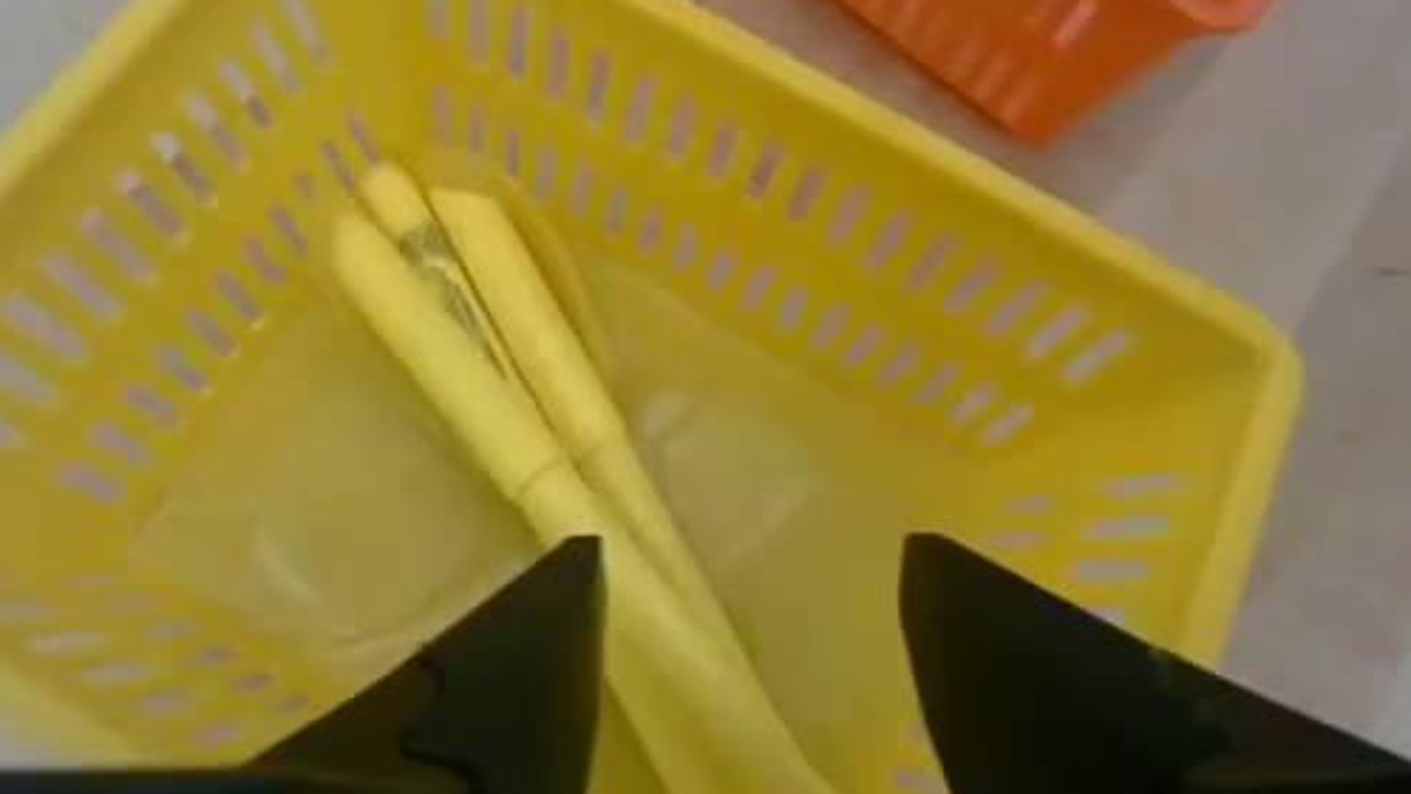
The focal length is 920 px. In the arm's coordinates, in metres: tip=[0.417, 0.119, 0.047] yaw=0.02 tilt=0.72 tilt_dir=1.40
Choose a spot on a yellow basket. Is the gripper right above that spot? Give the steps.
Yellow basket: at (94, 426)
Where the gripper would land: (712, 618)
Gap right in the image ≈ -0.092 m
Gap up in the image ≈ 0.024 m
Image right, in the arm's axes = (cos(yaw), sin(yaw)) = (cos(0.02), sin(0.02)) = (1.000, 0.020)
Image up, in the arm's axes = (-sin(yaw), cos(yaw)) = (-0.020, 1.000)
Move = gap right × image right + gap up × image up = -0.092 × (1.000, 0.020) + 0.024 × (-0.020, 1.000) = (-0.092, 0.022) m
Goal = tip + move = (0.417, 0.119) + (-0.092, 0.022) = (0.325, 0.141) m
Distance to move = √((-0.092)² + 0.022²) = 0.095 m
Lined up (within 0.02 m)? 0.095 ≥ 0.02, so no
